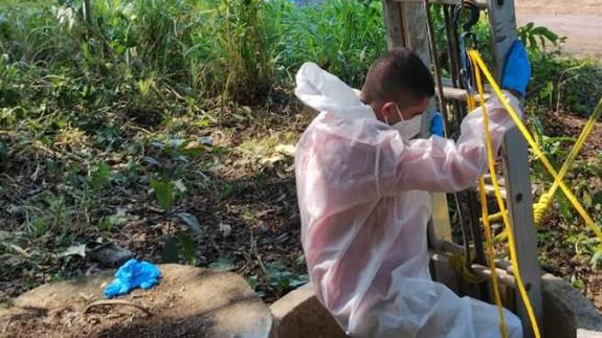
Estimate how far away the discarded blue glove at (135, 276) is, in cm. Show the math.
Opposite edges: (103, 290), (161, 275)
True size ≈ 18.0 cm
Size in pixels = √((161 - 103)² + (290 - 275)²) = 60 px
Focal length ≈ 1070 px
Distance from the camera = focal length × true size / size in pixels = 1070 × 18.0 / 60 = 321.0 cm
